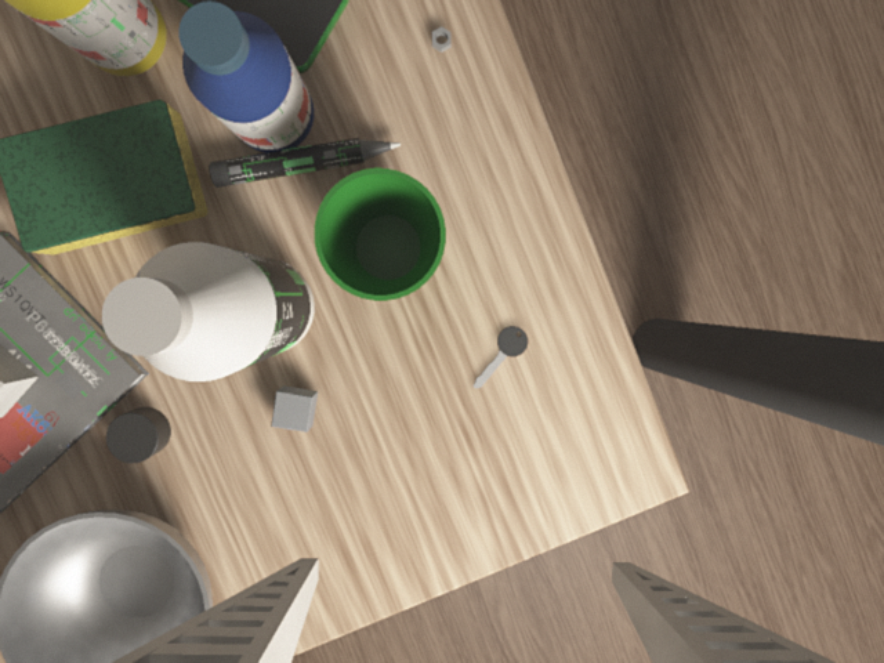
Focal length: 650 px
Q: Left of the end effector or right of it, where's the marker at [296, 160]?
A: left
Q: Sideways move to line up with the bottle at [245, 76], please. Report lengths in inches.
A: left by 4.1 in
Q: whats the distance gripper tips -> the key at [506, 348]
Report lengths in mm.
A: 295 mm
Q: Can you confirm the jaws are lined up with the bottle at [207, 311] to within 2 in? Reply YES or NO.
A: NO
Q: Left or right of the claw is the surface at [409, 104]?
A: left
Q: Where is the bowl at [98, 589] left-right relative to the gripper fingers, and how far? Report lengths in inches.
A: left by 9.5 in
